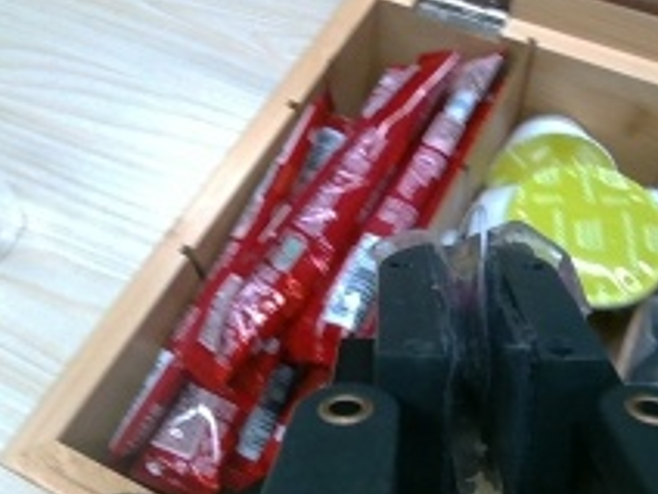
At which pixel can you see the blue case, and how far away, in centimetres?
The camera can't see the blue case from here.
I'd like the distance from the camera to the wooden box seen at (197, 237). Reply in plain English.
22.8 cm or so.
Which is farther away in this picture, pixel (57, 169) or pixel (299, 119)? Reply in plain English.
The farther one is pixel (57, 169).
